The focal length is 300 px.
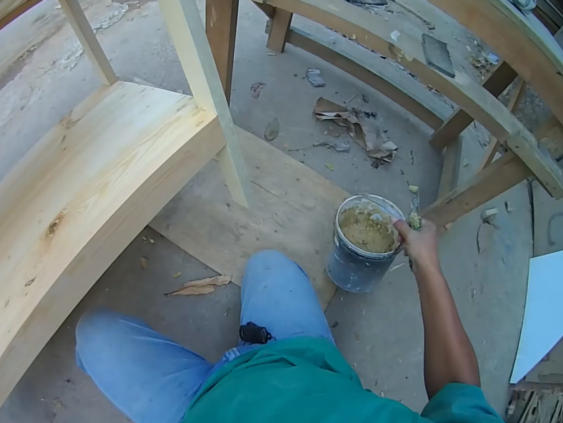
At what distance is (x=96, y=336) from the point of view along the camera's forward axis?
1.458 feet

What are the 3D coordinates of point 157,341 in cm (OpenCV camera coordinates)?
(-22.8, 24.3, 48.7)

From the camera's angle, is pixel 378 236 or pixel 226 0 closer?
pixel 226 0

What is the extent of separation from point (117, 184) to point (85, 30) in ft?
1.462

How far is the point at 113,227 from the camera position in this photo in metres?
0.384

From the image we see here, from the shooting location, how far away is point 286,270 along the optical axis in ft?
2.207

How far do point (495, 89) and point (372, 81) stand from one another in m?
0.601

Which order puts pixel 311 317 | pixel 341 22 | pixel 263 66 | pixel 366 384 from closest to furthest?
1. pixel 341 22
2. pixel 311 317
3. pixel 366 384
4. pixel 263 66

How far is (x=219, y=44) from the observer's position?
70.6cm

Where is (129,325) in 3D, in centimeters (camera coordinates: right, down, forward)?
(-28.5, 21.6, 48.6)

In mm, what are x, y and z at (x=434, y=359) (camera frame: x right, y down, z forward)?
(232, 209, 360)

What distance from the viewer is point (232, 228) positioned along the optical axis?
2.794ft

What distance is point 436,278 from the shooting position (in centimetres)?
42.3

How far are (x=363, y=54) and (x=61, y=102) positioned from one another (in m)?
1.407

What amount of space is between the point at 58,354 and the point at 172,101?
0.754 m

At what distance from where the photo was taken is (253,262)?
0.706 m

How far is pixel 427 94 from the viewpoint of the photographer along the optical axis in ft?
4.522

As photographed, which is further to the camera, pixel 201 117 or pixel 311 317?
pixel 311 317

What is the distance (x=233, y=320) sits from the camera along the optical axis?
76.8 centimetres

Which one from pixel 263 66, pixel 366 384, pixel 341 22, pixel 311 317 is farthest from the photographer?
pixel 263 66

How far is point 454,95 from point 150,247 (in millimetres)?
837

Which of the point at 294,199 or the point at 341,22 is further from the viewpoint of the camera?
the point at 294,199

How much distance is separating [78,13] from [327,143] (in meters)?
0.882
